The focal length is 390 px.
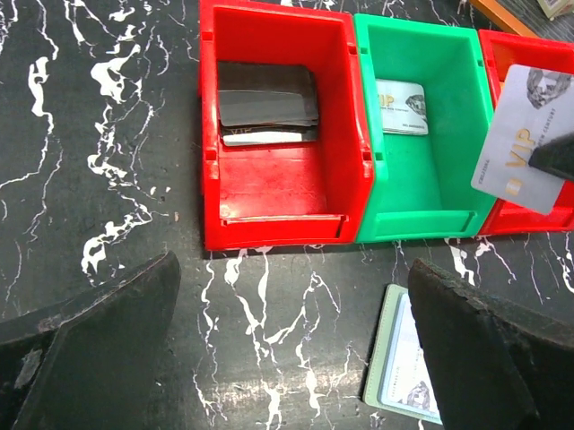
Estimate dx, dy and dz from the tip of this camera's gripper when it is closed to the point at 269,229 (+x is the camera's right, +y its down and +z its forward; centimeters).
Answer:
(-1.5, -0.8, 14.3)

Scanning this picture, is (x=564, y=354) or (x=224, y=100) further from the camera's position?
(x=224, y=100)

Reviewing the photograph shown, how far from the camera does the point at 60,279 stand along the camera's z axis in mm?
289

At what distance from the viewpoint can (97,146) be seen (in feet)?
1.037

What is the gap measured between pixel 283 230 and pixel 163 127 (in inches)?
5.46

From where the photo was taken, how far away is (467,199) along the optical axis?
343 millimetres

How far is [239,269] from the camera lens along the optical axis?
0.322 meters

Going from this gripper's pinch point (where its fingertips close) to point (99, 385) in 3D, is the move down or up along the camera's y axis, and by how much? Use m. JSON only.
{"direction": "down", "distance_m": 0.021}

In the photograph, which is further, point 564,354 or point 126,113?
point 126,113

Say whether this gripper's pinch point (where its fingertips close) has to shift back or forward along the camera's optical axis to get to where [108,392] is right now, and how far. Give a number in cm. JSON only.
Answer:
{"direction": "back", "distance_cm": 5.3}

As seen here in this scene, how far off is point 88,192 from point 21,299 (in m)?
0.090

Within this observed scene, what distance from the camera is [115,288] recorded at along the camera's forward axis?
109 millimetres

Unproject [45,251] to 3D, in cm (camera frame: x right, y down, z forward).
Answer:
(-18.0, 2.7, 29.0)

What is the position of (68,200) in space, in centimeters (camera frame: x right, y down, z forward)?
(-16.9, -1.1, 30.2)

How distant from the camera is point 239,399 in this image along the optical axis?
299 mm

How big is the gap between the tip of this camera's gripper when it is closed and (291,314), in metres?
0.186

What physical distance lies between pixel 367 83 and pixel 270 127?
9.2 cm

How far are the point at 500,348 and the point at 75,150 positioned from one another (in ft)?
1.064

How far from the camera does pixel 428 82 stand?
393 mm

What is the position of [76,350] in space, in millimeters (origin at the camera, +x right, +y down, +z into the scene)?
(-44, 29, 82)

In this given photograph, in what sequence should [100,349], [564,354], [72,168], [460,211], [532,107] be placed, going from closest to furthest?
[564,354] → [100,349] → [532,107] → [72,168] → [460,211]

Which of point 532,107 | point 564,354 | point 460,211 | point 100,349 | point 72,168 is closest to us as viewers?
point 564,354

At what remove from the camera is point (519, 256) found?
15.45 inches

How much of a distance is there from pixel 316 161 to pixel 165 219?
0.465 ft

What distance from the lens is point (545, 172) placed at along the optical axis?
23.6 cm

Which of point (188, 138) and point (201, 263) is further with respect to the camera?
point (188, 138)

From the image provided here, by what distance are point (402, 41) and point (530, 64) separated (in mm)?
149
